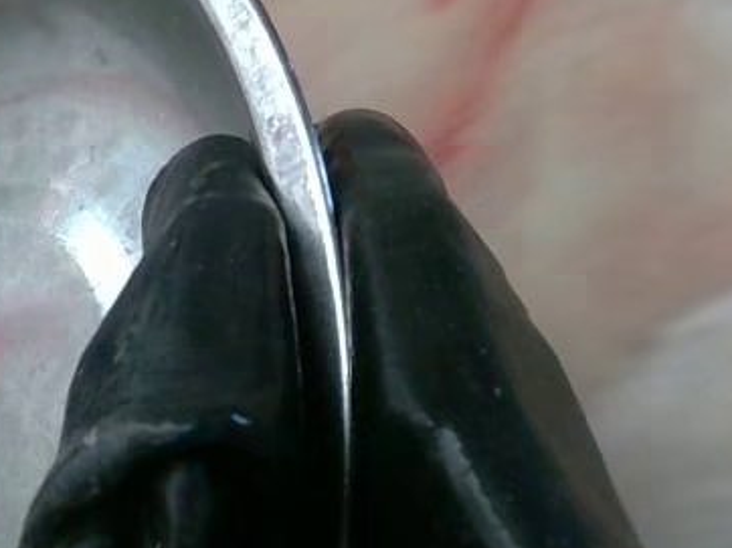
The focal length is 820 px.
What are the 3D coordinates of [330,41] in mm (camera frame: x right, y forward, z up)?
(-11, 240, 70)

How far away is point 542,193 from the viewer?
0.596ft

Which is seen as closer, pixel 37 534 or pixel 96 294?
pixel 37 534

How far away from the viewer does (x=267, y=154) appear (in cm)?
7.7

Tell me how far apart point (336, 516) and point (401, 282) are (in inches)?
0.75

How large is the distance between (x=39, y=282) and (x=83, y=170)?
0.021 meters

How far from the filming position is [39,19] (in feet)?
0.446

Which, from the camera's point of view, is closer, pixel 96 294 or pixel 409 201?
pixel 409 201

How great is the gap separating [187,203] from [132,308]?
0.013m

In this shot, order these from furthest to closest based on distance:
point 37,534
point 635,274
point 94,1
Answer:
point 635,274 > point 94,1 > point 37,534

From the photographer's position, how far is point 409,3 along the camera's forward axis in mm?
234

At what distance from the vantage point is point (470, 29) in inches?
8.58

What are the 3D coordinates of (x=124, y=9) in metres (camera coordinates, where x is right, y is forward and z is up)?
(-0.038, 0.121, 0.042)

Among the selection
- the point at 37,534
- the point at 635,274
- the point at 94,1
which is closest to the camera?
the point at 37,534

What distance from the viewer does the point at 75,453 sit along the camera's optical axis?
0.059 meters

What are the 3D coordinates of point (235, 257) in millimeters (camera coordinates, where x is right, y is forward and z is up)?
(-10, 64, 1)

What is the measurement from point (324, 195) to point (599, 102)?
0.132 meters

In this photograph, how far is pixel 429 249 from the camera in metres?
0.066

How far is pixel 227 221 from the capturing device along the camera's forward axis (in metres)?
0.067

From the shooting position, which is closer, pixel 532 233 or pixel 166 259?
pixel 166 259

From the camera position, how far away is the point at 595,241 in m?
0.171

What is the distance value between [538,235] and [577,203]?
1.1 cm

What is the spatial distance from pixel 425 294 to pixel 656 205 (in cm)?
12.0
